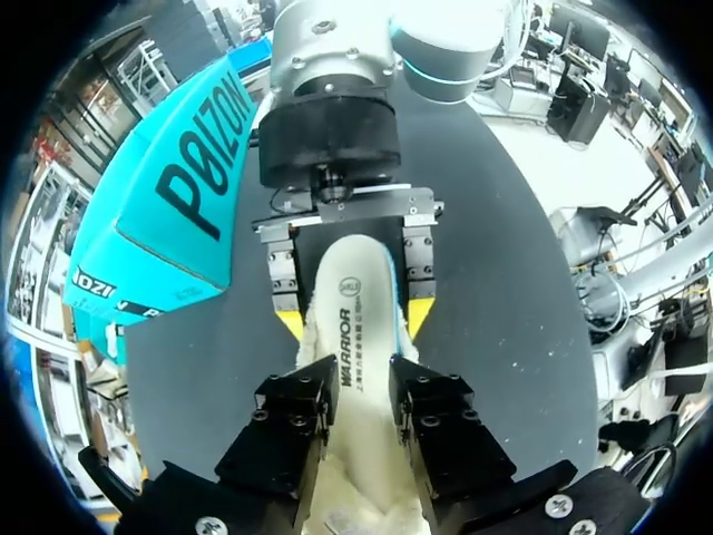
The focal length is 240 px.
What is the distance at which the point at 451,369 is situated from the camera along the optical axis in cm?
17.7

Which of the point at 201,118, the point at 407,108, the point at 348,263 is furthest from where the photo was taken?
the point at 407,108

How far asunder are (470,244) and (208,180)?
0.290 metres

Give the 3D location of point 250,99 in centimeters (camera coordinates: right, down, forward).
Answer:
(-22.1, -34.1, 32.5)

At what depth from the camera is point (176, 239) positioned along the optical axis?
0.157 meters

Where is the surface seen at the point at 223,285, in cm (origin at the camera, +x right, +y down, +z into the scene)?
(-15.1, 1.2, 22.2)

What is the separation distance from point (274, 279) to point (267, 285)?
0.233 feet

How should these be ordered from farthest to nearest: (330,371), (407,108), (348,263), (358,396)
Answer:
(407,108) > (348,263) > (358,396) > (330,371)

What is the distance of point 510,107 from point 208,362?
1963mm

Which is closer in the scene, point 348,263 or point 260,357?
point 348,263

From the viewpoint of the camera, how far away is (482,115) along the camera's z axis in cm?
119.5

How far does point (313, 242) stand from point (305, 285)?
0.151 ft

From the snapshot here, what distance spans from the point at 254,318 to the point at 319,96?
20.7 cm

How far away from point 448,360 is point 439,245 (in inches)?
4.15

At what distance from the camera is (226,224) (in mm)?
243

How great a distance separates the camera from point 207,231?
20.5cm

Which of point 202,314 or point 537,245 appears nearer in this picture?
point 537,245

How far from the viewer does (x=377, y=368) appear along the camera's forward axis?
0.126 meters

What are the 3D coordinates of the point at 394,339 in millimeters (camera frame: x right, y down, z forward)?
(18, 37, 130)

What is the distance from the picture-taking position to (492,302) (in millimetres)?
189

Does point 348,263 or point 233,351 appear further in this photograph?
point 233,351

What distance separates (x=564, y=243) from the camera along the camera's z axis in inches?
25.90

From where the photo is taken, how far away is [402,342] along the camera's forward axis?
132 millimetres
